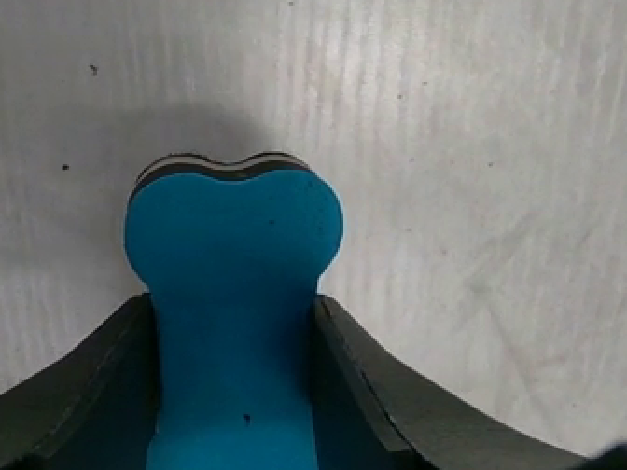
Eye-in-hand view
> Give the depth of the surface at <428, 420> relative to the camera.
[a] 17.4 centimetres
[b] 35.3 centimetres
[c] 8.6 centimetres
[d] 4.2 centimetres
c
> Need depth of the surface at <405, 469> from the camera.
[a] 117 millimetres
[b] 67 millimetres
b
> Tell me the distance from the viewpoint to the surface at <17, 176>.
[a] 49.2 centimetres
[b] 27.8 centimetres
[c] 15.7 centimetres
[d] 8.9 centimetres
c
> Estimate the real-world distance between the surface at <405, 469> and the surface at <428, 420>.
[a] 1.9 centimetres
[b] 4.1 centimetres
a
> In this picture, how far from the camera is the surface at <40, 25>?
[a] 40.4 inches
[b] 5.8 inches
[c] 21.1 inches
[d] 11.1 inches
b
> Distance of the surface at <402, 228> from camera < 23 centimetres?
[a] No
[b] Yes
b
